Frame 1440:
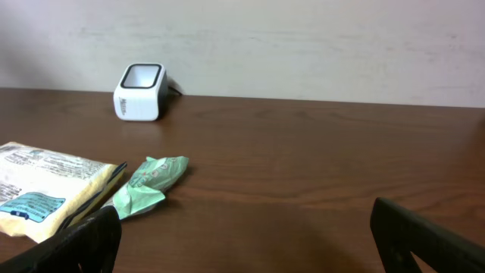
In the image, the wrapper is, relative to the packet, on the right.
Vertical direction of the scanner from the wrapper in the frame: up
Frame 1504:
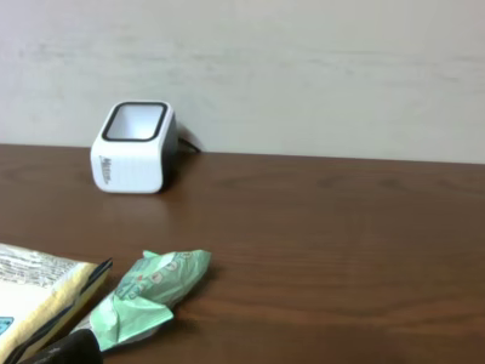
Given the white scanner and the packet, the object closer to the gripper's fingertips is the packet.
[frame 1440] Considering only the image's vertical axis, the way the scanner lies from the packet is up.
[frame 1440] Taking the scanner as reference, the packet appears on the left side in the photo.
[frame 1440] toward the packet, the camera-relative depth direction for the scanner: closer
